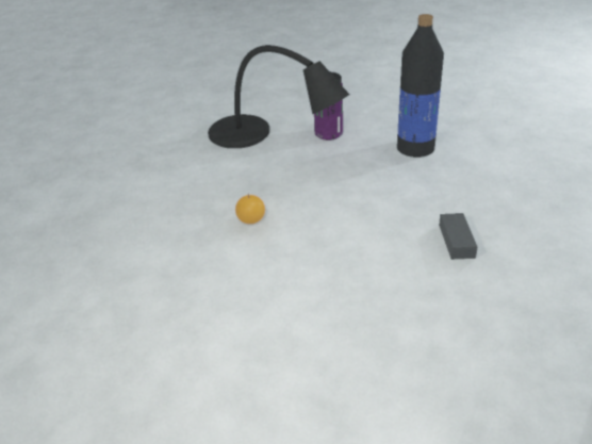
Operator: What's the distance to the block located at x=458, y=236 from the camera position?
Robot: In this image, the depth of the block located at x=458, y=236 is roughly 1.09m.
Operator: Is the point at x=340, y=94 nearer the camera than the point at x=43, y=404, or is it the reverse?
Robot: Looking at the point at x=340, y=94 and the point at x=43, y=404, what sits nearer the lens is the point at x=43, y=404.
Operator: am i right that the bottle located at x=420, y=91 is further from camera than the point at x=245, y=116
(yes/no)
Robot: no
